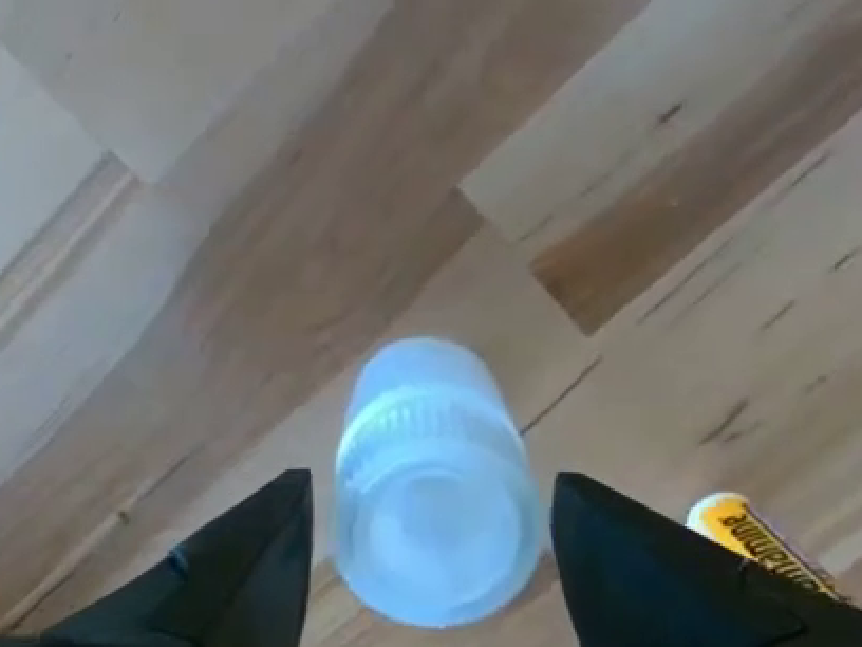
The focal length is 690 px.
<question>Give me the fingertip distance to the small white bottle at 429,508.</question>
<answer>0.4 in</answer>
